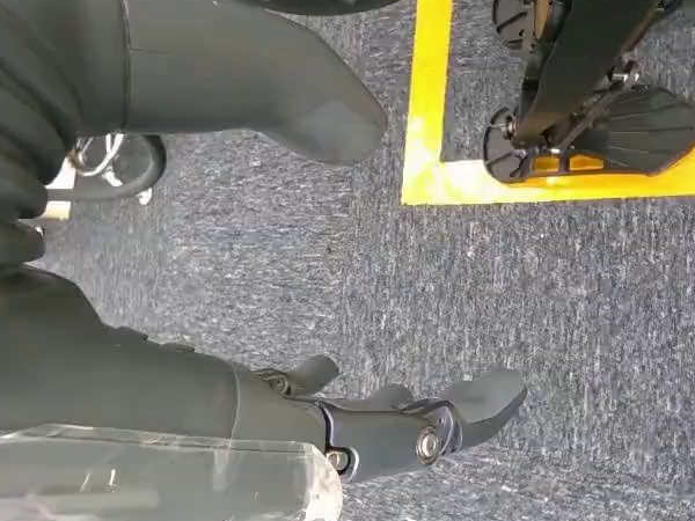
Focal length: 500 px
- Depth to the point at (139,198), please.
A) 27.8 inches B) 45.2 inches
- B
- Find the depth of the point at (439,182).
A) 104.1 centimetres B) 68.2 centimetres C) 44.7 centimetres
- B
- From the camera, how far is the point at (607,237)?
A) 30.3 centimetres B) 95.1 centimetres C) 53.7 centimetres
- C
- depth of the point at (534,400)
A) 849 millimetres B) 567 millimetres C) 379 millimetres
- B
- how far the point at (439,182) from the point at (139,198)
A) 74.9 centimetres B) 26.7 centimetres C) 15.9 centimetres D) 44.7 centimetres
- A
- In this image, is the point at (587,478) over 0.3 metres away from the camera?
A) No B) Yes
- B
